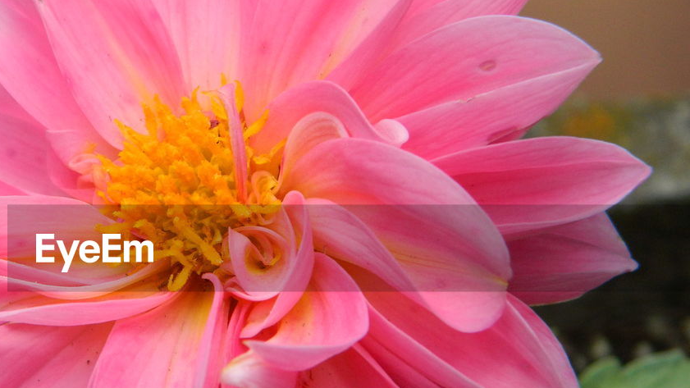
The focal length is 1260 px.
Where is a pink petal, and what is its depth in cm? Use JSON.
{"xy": [475, 81], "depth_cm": 15.6}
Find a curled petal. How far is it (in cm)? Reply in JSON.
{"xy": [413, 222], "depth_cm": 14.9}
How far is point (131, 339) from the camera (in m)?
0.161
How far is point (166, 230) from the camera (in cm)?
17.3
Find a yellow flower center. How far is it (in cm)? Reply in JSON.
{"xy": [188, 182], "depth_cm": 17.0}
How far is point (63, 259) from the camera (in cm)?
17.5
